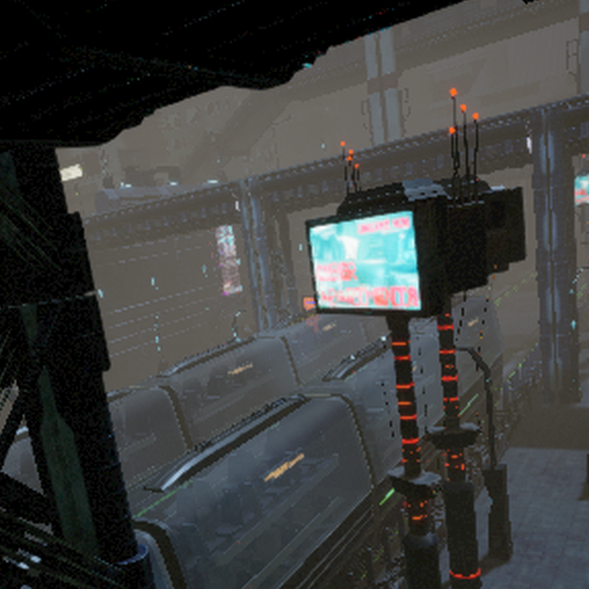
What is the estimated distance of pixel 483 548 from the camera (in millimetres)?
18174

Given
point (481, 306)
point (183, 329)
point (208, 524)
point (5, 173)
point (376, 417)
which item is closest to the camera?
point (5, 173)

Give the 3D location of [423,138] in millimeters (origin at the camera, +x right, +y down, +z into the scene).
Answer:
(5219, -6394, 31167)

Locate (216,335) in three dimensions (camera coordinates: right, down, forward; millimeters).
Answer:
(-6486, 3423, 53575)

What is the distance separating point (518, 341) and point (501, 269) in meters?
38.3

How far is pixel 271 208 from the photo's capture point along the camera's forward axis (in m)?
35.3

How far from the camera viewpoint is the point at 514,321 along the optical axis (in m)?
57.7

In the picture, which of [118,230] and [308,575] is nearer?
[308,575]

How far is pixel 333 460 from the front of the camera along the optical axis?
16.5 meters

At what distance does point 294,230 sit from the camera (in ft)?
224

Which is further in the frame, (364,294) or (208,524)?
(208,524)

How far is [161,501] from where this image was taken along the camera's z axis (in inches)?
791

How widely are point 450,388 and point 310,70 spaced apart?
1994 inches

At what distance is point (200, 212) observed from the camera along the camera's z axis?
121 feet

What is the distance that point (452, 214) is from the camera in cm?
950

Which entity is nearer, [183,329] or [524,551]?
[524,551]

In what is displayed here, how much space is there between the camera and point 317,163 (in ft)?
113

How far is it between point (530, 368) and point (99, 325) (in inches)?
1218

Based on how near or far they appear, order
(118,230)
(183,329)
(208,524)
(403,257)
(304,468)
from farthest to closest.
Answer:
1. (183,329)
2. (118,230)
3. (304,468)
4. (208,524)
5. (403,257)

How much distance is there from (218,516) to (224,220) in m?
24.3

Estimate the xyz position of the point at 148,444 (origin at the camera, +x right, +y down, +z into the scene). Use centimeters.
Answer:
(-466, 477, 2017)

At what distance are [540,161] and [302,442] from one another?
1710cm

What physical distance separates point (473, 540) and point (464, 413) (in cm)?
1363
